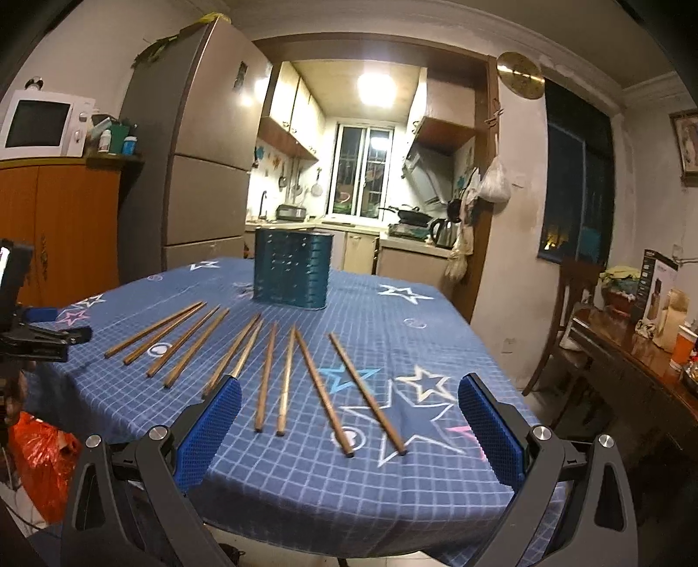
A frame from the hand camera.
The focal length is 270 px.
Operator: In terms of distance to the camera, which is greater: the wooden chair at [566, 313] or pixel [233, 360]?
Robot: wooden chair at [566, 313]
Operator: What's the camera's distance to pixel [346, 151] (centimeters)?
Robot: 331.1
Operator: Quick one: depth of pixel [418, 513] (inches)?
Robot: 5.1
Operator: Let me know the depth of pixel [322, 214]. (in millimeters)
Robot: 3487
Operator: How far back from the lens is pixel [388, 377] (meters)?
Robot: 0.297
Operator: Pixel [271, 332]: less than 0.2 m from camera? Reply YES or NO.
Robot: NO
